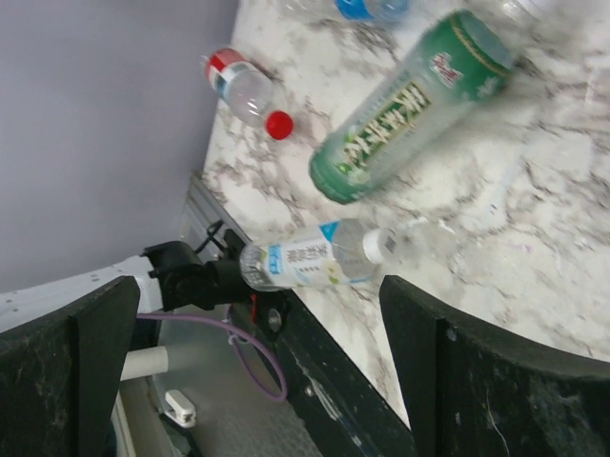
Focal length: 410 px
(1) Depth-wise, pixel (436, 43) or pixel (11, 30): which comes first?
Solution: Of pixel (436, 43) and pixel (11, 30), the lower depth value goes to pixel (436, 43).
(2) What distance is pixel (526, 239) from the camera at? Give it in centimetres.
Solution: The range from the camera to pixel (526, 239) is 29.7 cm.
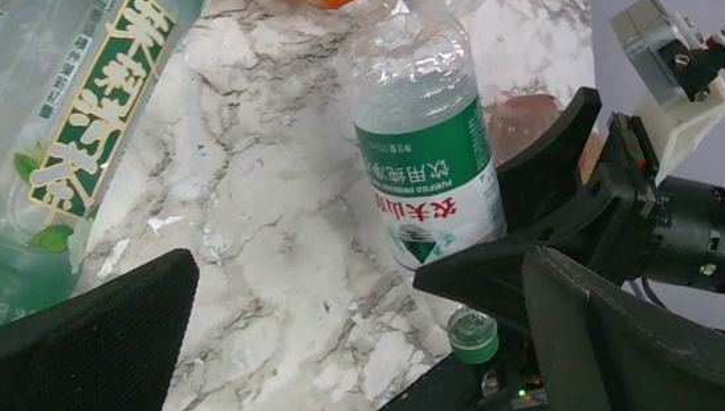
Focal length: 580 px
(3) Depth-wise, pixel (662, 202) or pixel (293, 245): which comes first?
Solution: Of pixel (662, 202) and pixel (293, 245), the lower depth value goes to pixel (662, 202).
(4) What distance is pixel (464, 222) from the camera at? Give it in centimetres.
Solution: The range from the camera to pixel (464, 222) is 29.2 cm.
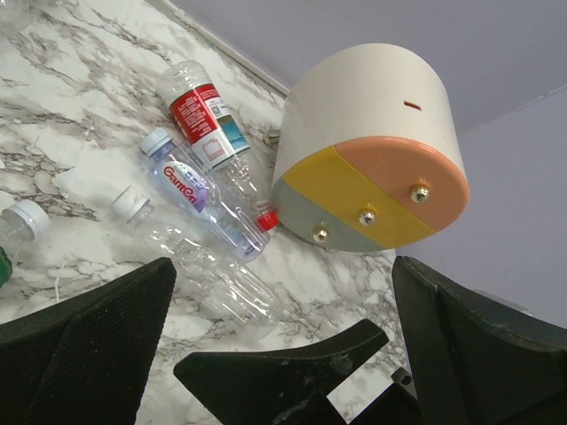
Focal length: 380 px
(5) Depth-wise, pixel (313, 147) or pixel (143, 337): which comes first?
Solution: Of pixel (313, 147) and pixel (143, 337), the lower depth value goes to pixel (143, 337).
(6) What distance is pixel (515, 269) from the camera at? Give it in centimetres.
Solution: The range from the camera to pixel (515, 269) is 63.5 cm.
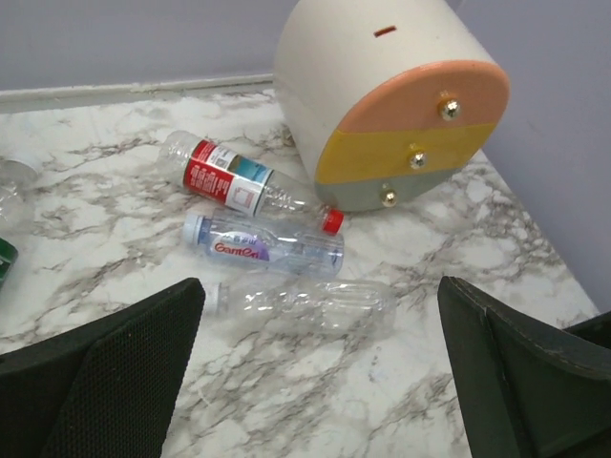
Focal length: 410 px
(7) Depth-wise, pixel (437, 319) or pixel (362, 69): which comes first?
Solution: Of pixel (437, 319) and pixel (362, 69), the lower depth value goes to pixel (362, 69).
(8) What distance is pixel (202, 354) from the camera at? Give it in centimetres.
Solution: The range from the camera to pixel (202, 354) is 43.2 cm.
